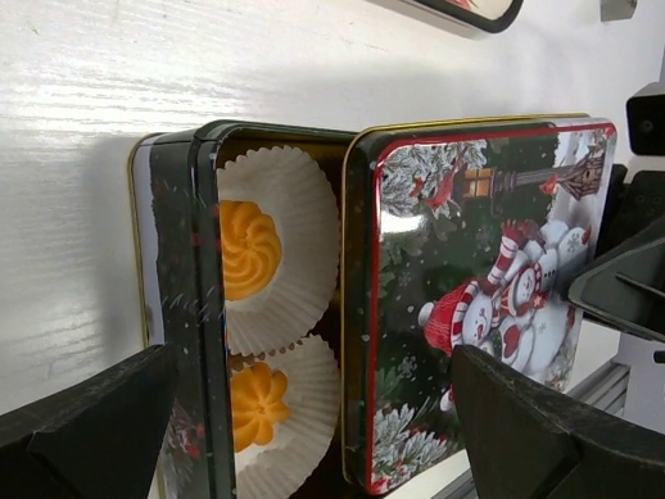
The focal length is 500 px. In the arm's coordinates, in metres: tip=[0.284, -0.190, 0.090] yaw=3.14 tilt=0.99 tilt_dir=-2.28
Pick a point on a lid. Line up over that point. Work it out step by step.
Lid: pixel (483, 291)
Spot straight below the gripper: (178, 310)
Error right in the image ≈ 0.107 m
Error up in the image ≈ 0.003 m
Image right, in the arm's axes = (cos(yaw), sin(yaw)) = (cos(3.14), sin(3.14)) = (-1.000, 0.002)
Image up, in the arm's axes = (-sin(yaw), cos(yaw)) = (-0.002, -1.000)
Move = error right × image right + error up × image up = 0.107 × (-1.000, 0.002) + 0.003 × (-0.002, -1.000) = (-0.107, -0.003) m
Target = tip + move = (0.284, -0.190) + (-0.107, -0.003) = (0.177, -0.193) m
Distance to move = √((-0.107)² + (-0.003)²) = 0.107 m
Lined up to begin with (within 0.02 m)? 0.107 ≥ 0.02, so no
